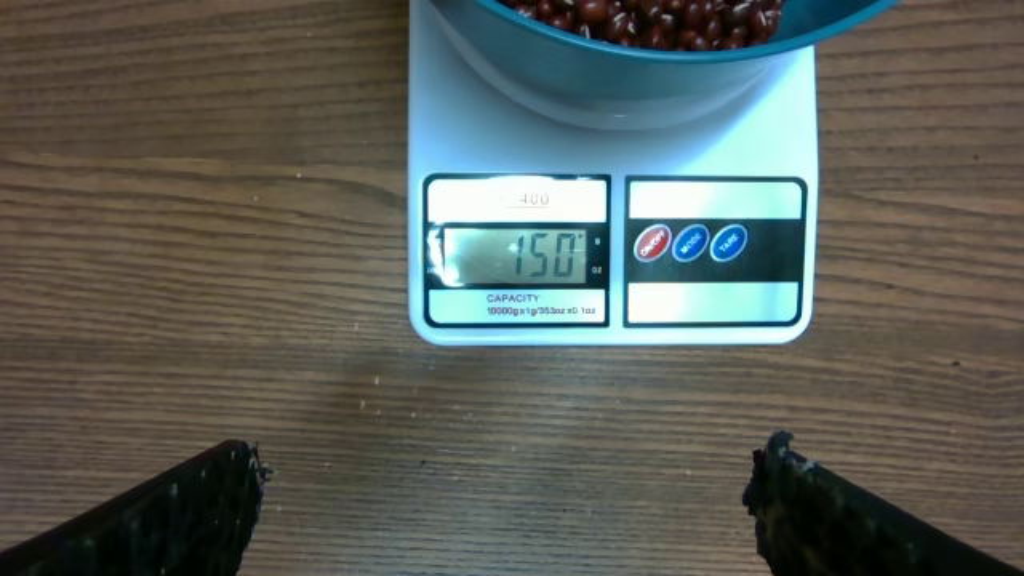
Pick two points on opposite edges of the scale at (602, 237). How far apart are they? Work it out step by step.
Actual span ≈ 15.1 cm
Opposite edges: (410, 173), (816, 176)
Span in the image = √((816 − 410)² + (176 − 173)²) = 406 px
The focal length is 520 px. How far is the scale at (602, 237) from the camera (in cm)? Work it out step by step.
Depth = focal length × actual span / span in the image = 520 × 15.1 / 406 = 19.3 cm
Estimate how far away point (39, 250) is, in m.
0.203
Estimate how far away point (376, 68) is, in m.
0.212
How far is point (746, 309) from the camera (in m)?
0.195
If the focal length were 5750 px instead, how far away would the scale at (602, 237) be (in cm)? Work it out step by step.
Depth = focal length × actual span / span in the image = 5750 × 15.1 / 406 = 213.9 cm
